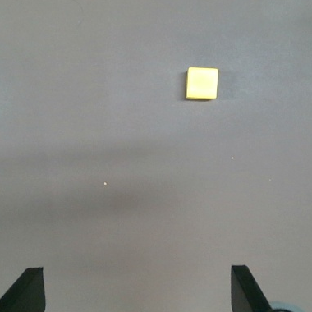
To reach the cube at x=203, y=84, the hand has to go right.
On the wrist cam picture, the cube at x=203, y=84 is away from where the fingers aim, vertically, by 136 mm up.
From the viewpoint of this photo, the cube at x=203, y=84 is 526 mm away.
